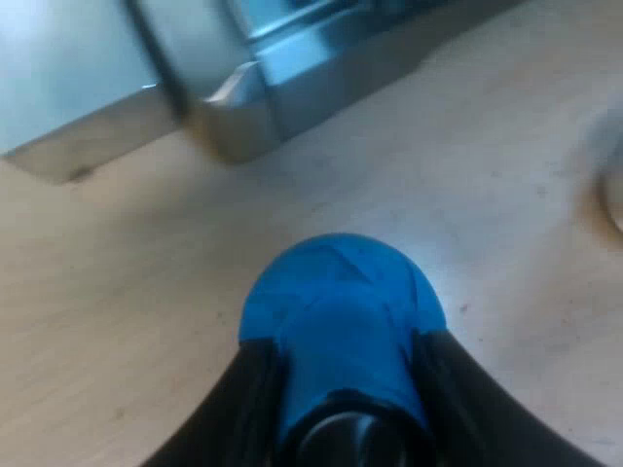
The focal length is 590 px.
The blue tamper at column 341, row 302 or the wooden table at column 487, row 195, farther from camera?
the wooden table

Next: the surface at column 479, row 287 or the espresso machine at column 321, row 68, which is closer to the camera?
the espresso machine at column 321, row 68

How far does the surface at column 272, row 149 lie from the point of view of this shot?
23.3cm

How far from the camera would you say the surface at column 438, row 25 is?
20.1cm

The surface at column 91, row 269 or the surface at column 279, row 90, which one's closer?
the surface at column 279, row 90

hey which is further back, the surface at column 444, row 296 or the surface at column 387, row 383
the surface at column 444, row 296

